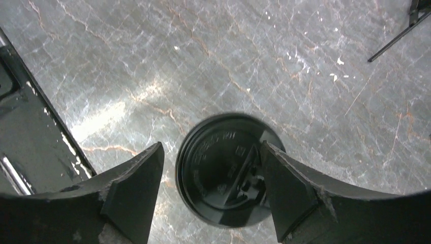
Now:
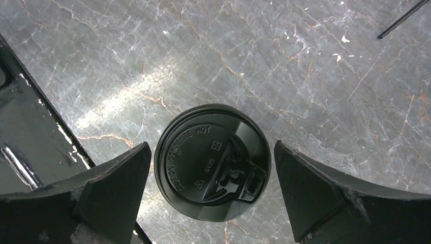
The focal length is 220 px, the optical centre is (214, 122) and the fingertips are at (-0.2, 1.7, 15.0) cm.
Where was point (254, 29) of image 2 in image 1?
[259, 48]
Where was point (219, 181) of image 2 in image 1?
[241, 187]
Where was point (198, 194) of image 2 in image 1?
[221, 199]
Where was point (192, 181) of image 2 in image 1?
[215, 185]
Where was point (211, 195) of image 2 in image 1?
[232, 200]
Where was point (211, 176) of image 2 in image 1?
[233, 181]
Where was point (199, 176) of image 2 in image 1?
[222, 181]
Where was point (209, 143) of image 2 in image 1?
[234, 148]
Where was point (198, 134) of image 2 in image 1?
[224, 139]
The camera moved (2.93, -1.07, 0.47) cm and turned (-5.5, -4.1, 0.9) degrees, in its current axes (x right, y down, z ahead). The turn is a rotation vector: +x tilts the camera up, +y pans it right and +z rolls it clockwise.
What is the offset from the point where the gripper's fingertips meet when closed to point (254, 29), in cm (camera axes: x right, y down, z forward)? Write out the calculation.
Same point in image 1: (259, 48)
Lens distortion: small
Corrected for the turn = (259, 48) rotated by (5.5, 4.1, -0.9) degrees = (276, 21)
Disparity in x = 276 − 254 = 22 px
Pixels from centre = 276 − 214 = 62 px
Depth = (focal length × move right − pixels from centre × move ahead) ÷ disparity = (220 × 2.93 − 62 × 0.47) ÷ 22 = (644.6 − 29.14) ÷ 22 = 615.46 ÷ 22 = 28.0 cm
Right of the camera ≈ 5.1 cm
Down from the camera ≈ -12.0 cm
Offset = (right, down, depth) − fingertips = (5.1, -12.0, 28.0) − (-0.2, 1.7, 15.0) = (5.3, -13.7, 13.0) cm
Would the fingertips close on that exact spot? no
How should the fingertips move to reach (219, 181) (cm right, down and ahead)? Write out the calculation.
Same point in image 1: (241, 187)
Lens distortion: small
Corrected for the turn = (241, 187) rotated by (5.5, 4.1, -0.9) degrees = (257, 165)
Disparity in x = 257 − 219 = 38 px
Pixels from centre = 257 − 214 = 43 px
Depth = (focal length × move right − pixels from centre × move ahead) ÷ disparity = (220 × 2.93 − 43 × 0.47) ÷ 38 = (644.6 − 20.21) ÷ 38 = 624.39 ÷ 38 = 16.4 cm
Right of the camera = (x − centre x) × depth ÷ focal length = (219 − 214) × 16.4 ÷ 220 = 0.4 cm
Down from the camera = (y − centre y) × depth ÷ focal length = (181 − 122) × 16.4 ÷ 220 = 4.4 cm
Offset = (right, down, depth) − fingertips = (0.4, 4.4, 16.4) − (-0.2, 1.7, 15.0) = (0.6, 2.7, 1.4) cm
Would the fingertips close on that exact spot? no
